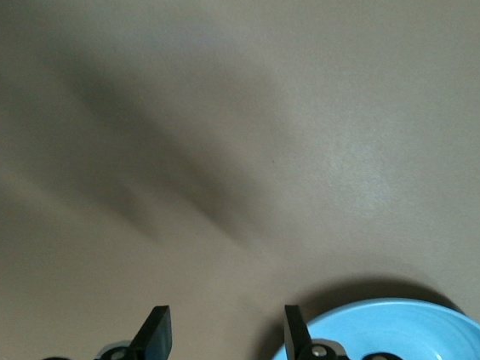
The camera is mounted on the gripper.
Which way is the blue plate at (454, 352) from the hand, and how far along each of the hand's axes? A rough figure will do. 17 cm to the right, 7 cm down, 8 cm forward
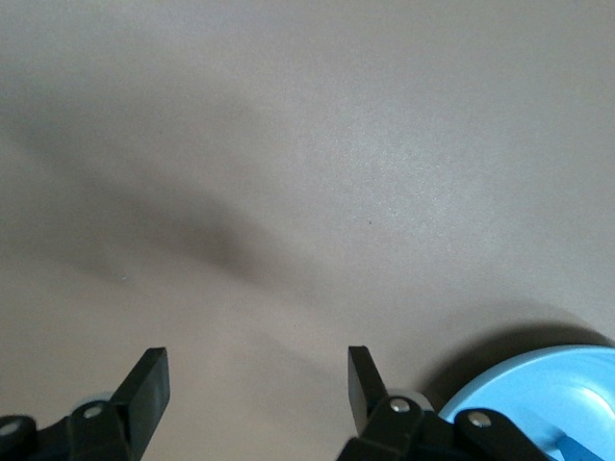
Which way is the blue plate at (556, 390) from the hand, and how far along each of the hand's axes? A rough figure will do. 19 cm to the right, 6 cm down, 8 cm forward
